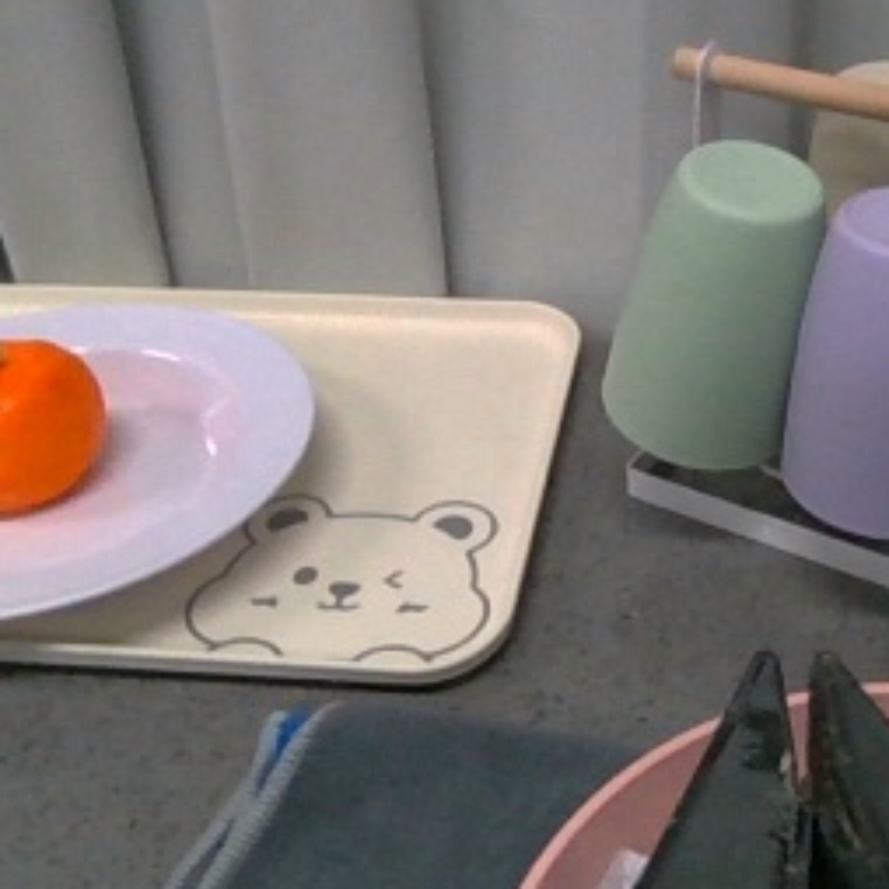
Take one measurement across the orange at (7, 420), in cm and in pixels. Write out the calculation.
Actual size ≈ 7.0 cm
Edges: (7, 341), (7, 512)
Size in pixels = 512 - 341 = 171 px
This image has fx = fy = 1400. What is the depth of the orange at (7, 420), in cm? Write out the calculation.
Depth = focal length × actual size / size in pixels = 1400 × 7.0 / 171 = 57.3 cm
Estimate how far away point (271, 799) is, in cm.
42.6
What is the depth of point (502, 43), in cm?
64.6
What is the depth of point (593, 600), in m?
0.543
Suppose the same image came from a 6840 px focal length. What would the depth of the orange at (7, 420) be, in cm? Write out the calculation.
Depth = focal length × actual size / size in pixels = 6840 × 7.0 / 171 = 280.0 cm
